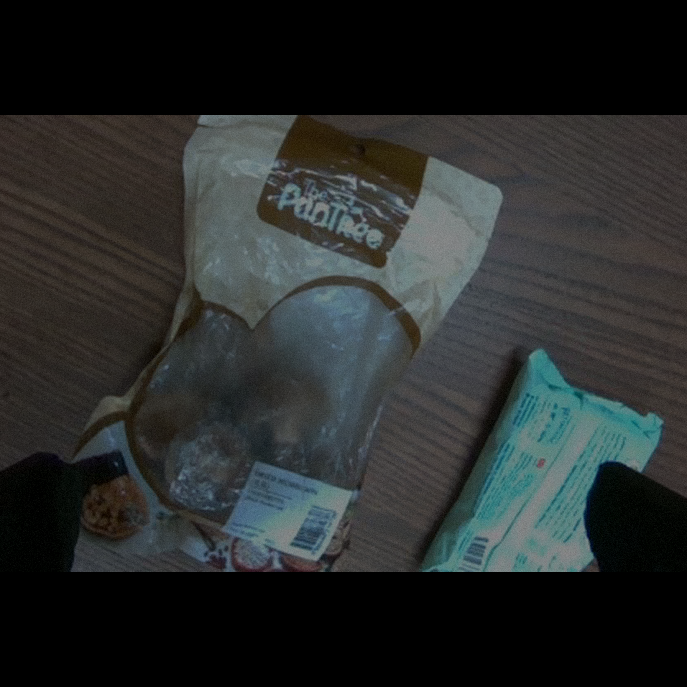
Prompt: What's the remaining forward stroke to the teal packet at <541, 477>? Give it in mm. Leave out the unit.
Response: 122

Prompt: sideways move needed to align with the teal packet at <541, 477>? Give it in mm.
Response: 103 right

